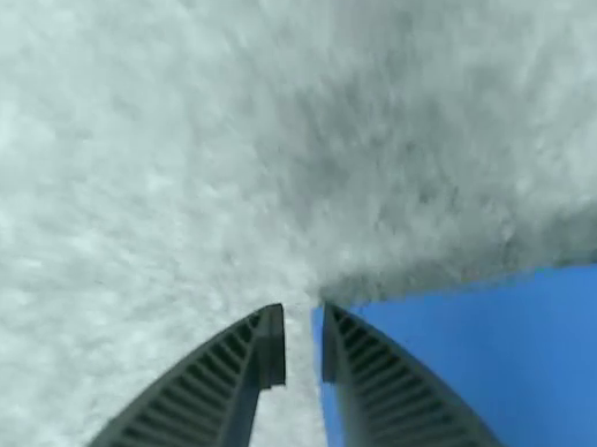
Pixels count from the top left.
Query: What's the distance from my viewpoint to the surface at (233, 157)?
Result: 18.9 centimetres
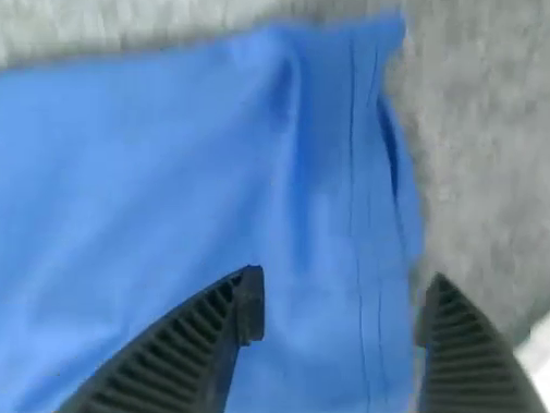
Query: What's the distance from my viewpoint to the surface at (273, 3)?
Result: 16.4 centimetres
